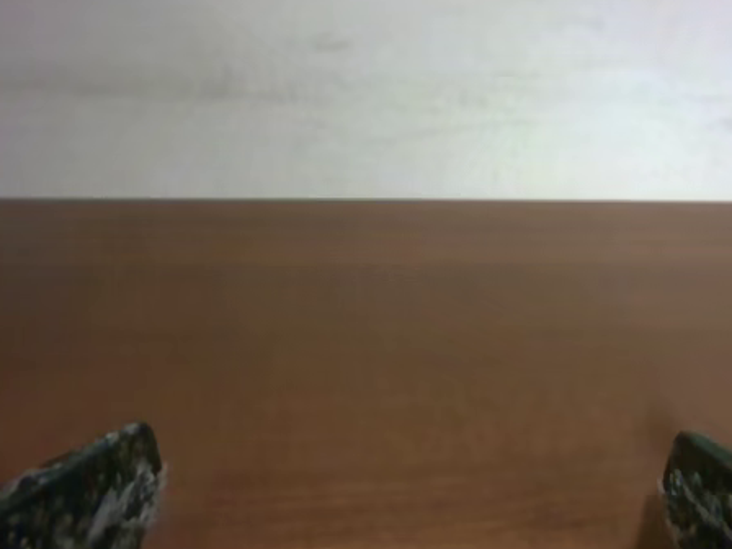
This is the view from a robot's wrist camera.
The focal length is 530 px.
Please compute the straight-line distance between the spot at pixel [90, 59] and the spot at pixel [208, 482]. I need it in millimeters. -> 465 mm
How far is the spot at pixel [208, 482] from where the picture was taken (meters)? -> 0.300 m
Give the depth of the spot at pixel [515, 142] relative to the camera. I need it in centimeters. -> 58.8 cm
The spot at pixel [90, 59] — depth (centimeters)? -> 56.4 cm
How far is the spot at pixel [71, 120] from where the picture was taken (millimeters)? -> 596 mm
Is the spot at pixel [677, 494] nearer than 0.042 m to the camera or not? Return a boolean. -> false
